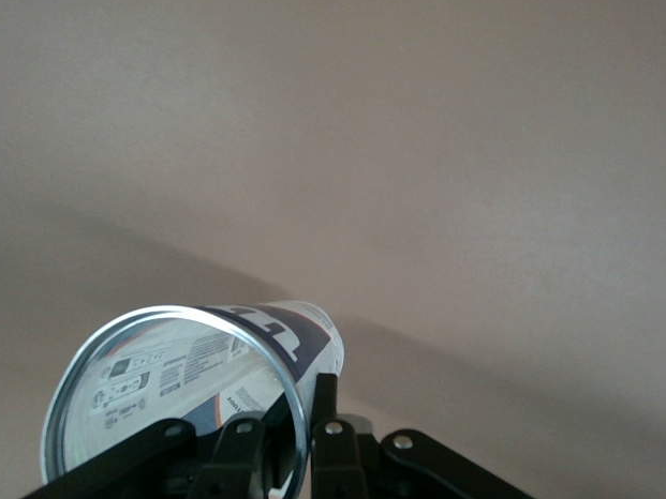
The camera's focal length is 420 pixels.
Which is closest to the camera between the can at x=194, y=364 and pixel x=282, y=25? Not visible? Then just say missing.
That would be the can at x=194, y=364.
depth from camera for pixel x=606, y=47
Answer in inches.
14.4 in from the camera.
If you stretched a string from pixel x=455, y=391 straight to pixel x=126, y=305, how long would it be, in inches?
Around 13.0 in.
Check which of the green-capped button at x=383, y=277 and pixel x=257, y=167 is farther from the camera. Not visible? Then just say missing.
missing
